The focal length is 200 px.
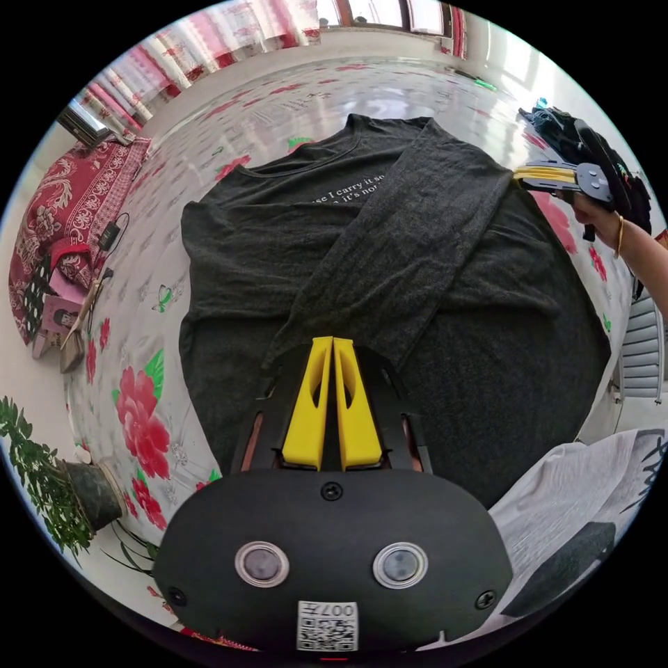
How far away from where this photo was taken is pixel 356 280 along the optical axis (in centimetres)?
17.6

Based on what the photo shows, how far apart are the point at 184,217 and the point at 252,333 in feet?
0.799

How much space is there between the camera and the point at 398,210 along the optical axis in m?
0.182

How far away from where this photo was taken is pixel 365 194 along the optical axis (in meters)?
0.202

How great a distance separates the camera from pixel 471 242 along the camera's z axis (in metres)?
0.160

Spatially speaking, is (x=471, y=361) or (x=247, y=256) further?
(x=247, y=256)

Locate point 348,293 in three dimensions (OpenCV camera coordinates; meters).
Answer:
(0.012, -0.042, 0.175)

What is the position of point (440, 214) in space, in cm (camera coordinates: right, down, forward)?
(11.7, -13.9, 17.3)

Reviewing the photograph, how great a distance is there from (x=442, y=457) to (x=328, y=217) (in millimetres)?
280

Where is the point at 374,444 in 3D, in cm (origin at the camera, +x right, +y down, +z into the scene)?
(1.4, 3.8, 6.4)

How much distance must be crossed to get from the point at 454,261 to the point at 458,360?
9.4 centimetres

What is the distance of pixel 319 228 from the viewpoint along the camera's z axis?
0.196m

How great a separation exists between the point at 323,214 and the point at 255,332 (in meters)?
0.155

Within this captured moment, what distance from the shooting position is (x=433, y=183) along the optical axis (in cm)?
18.6

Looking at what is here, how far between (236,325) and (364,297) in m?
0.136

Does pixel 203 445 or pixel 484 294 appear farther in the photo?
pixel 203 445

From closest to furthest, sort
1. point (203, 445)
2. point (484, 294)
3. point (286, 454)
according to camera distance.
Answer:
1. point (286, 454)
2. point (484, 294)
3. point (203, 445)

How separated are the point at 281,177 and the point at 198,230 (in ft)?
0.481

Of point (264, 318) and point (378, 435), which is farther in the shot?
point (264, 318)

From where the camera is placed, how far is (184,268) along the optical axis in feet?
0.757

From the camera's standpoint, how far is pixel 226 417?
0.602ft

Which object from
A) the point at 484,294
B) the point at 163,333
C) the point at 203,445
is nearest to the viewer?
the point at 484,294

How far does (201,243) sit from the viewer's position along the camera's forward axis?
8.49 inches
